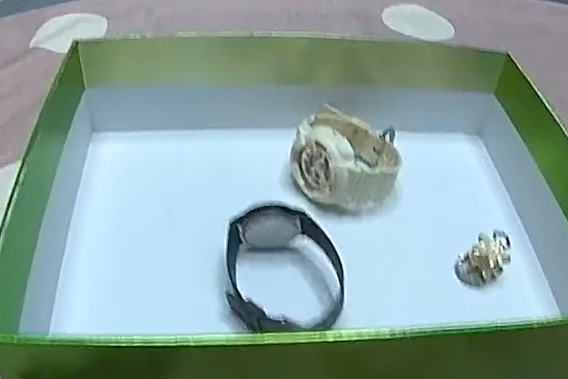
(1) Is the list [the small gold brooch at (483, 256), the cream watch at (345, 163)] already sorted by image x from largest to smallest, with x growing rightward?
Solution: Yes
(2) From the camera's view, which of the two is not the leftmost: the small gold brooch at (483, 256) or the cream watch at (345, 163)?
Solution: The small gold brooch
